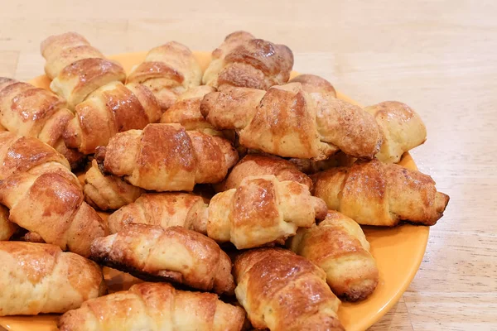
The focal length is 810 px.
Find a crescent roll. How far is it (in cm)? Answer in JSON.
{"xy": [293, 122], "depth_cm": 43.6}
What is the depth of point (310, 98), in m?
0.445
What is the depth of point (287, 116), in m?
0.436
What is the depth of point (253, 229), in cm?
40.2
